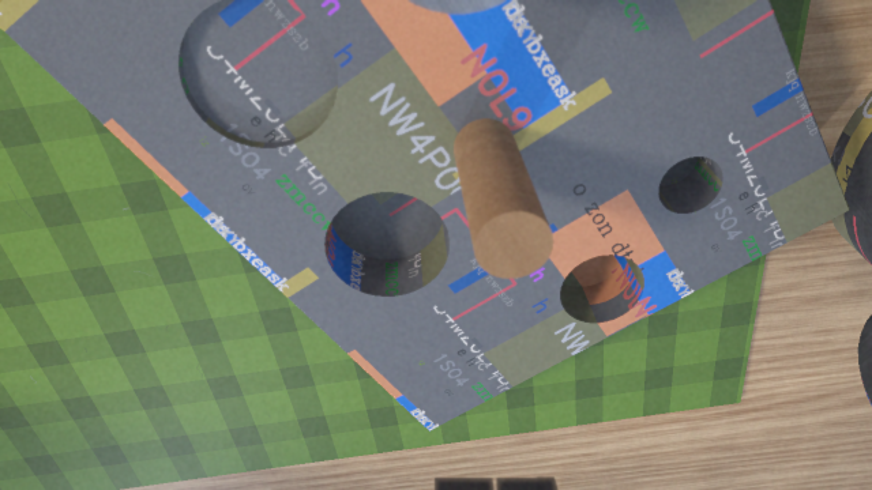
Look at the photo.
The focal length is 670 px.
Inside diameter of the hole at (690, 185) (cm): 1.8 centimeters
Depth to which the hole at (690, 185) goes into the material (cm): 1.7 centimeters
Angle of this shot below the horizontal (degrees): 57 deg
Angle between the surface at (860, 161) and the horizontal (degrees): 89 deg
